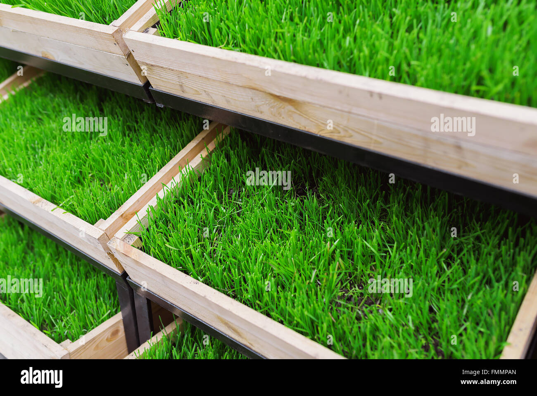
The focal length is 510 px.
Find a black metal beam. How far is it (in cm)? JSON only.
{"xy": [193, 320], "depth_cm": 126.7}
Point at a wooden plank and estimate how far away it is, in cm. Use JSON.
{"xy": [216, 307], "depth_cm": 115.1}
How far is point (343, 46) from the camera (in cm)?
105.2
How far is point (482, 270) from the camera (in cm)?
108.5
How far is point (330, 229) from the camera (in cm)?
124.3
